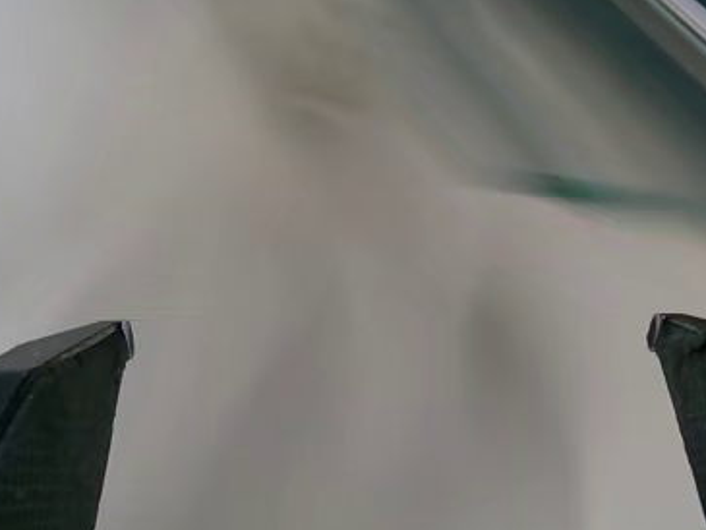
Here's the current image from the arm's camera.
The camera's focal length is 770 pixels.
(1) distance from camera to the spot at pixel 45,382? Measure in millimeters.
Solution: about 75 mm
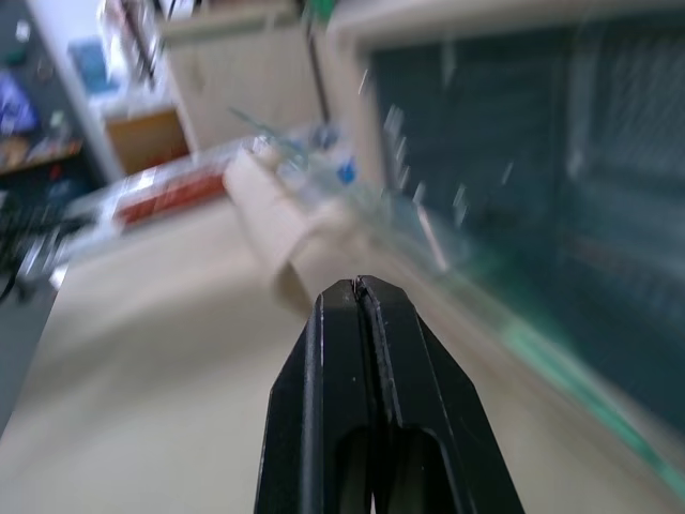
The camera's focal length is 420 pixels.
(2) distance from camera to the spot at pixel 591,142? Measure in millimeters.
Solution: about 333 mm
